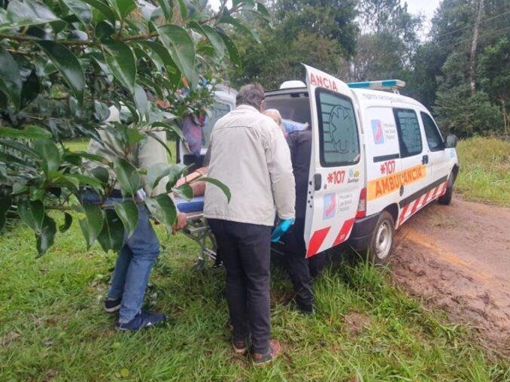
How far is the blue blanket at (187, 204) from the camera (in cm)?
289.3
